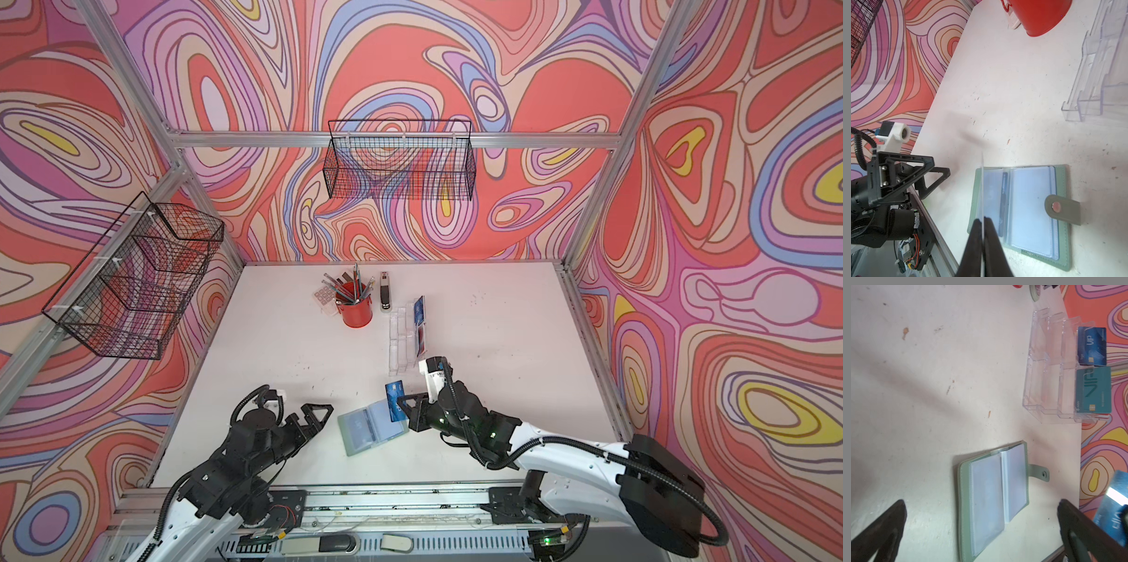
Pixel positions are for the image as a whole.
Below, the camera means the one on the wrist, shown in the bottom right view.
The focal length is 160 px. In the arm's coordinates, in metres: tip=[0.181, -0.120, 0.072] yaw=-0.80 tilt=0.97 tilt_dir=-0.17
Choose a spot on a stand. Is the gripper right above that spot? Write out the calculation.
Stand: at (1046, 356)
Spot straight below the gripper: (923, 485)
Error right in the picture ≈ 0.240 m
Error up in the picture ≈ 0.178 m
Picture right, in the arm's axes = (cos(yaw), sin(yaw)) = (cos(-0.80), sin(-0.80)) = (0.697, -0.717)
Picture up, in the arm's axes = (-sin(yaw), cos(yaw)) = (0.717, 0.697)
Move = error right × picture right + error up × picture up = 0.240 × (0.697, -0.717) + 0.178 × (0.717, 0.697) = (0.295, -0.048) m
Goal = tip + move = (0.181, -0.120) + (0.295, -0.048) = (0.476, -0.168) m
Distance to move = √(0.295² + (-0.048)²) = 0.299 m
Lined up (within 0.02 m)? 0.299 ≥ 0.02, so no
